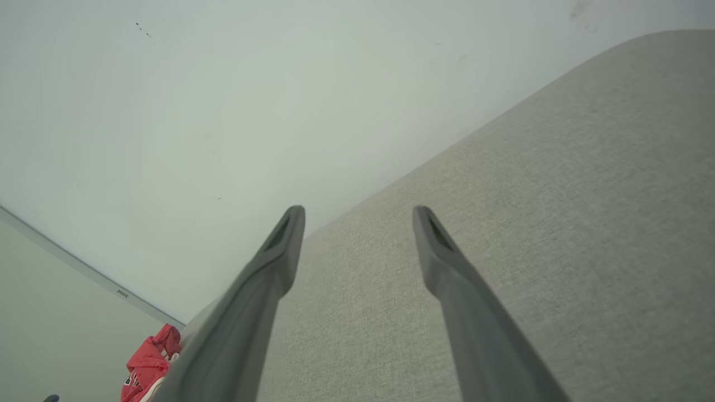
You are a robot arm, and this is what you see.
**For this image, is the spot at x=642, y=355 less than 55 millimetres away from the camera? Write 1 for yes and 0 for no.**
0

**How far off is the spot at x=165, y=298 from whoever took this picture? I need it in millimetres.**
968 millimetres, roughly.

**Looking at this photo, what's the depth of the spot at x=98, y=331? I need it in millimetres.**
The depth is 821 millimetres.

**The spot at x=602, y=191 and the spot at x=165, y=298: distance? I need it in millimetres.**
Approximately 1226 millimetres.

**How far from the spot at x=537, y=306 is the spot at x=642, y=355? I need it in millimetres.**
I get 58 millimetres.

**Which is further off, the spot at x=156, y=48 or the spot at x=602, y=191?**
The spot at x=156, y=48 is further.

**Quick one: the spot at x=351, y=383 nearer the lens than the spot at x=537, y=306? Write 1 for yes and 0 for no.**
0

